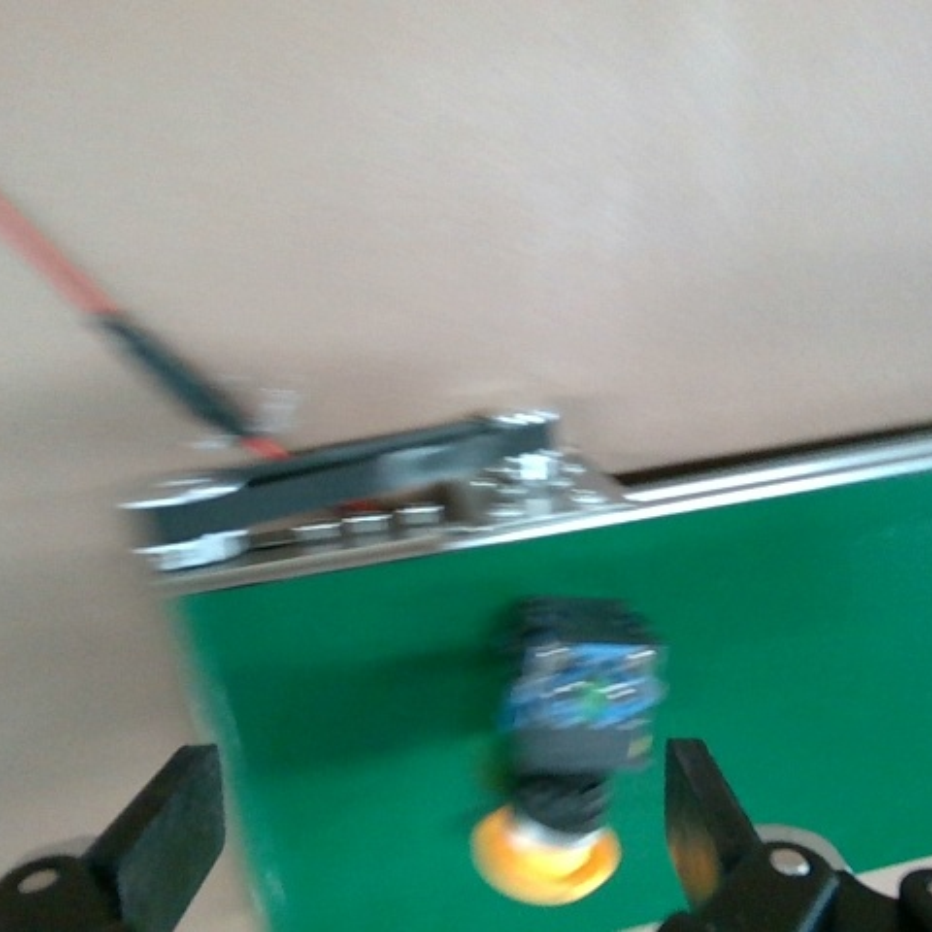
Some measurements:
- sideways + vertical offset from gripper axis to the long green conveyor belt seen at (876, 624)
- The offset is 13 cm right and 1 cm up.
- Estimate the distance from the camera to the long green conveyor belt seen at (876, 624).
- The camera is 24 cm from the long green conveyor belt seen at (876, 624).
